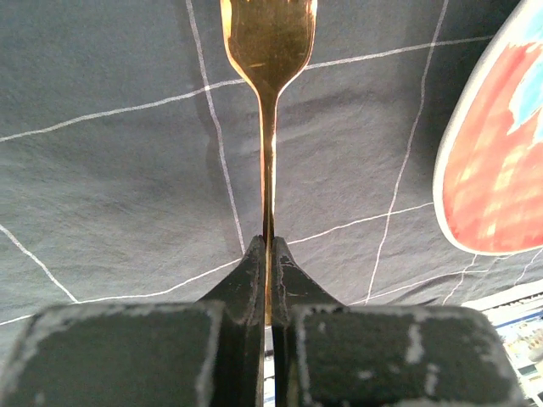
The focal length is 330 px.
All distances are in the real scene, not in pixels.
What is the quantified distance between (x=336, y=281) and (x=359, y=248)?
0.113 feet

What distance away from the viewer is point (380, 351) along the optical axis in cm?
3.1

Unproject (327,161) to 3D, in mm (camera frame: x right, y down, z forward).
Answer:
(24, -19, 149)

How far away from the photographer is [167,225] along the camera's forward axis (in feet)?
0.467

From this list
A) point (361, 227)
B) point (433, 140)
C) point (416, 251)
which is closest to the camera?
point (433, 140)

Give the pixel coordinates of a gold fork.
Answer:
(269, 51)

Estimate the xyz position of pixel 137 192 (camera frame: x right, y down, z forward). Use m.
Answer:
(-0.052, -0.004, 0.125)

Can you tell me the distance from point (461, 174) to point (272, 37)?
0.376ft

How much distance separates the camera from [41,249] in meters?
0.131

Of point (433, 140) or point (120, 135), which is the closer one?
point (120, 135)

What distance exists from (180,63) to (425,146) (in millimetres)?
119

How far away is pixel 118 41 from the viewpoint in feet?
0.299

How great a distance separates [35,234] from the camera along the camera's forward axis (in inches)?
4.94

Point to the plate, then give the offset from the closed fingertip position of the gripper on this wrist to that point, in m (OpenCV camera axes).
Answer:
[492,153], offset (0.109, -0.043, 0.010)

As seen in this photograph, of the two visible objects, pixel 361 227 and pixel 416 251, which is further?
pixel 416 251

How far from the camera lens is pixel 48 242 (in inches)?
5.10

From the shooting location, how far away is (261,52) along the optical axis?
0.290 feet

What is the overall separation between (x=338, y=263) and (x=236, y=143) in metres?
0.119

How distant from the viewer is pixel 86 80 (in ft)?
0.309
